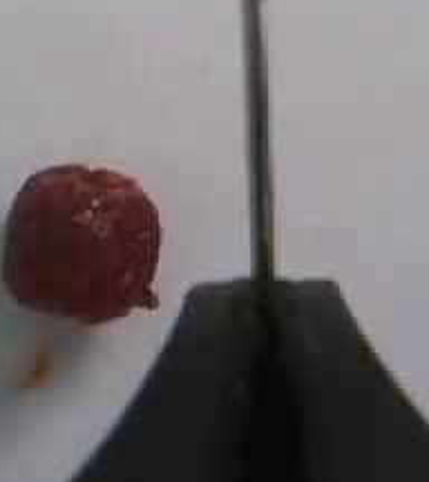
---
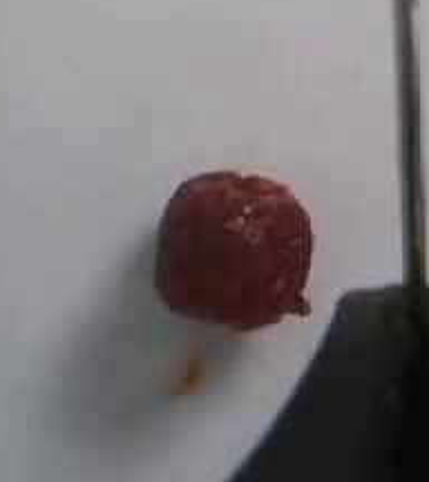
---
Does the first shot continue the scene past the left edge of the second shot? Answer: no
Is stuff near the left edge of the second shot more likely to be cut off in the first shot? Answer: yes
